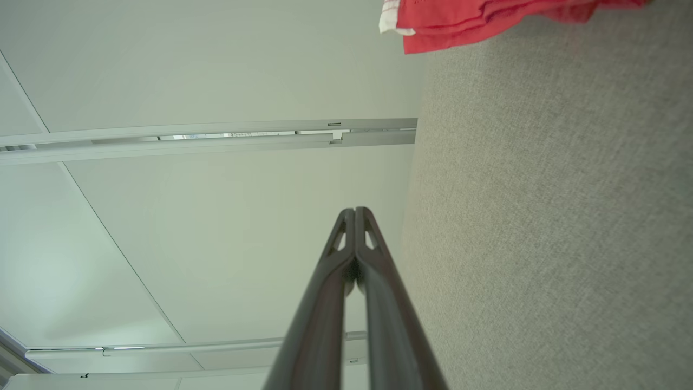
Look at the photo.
Of pixel [491, 234] and pixel [627, 341], the one nearer the lens is pixel [627, 341].
Pixel [505, 105] lies at roughly 19.0 centimetres from the camera.
Pixel [222, 202] appears at a camera distance of 72.8 centimetres.
Of pixel [333, 119] and pixel [538, 261], the camera is farther from pixel [333, 119].
In this image, the depth of pixel [118, 164] is roughly 65.1 centimetres.
The 3D distance between pixel [333, 119] and pixel [118, 164] comes to 55.3 centimetres.
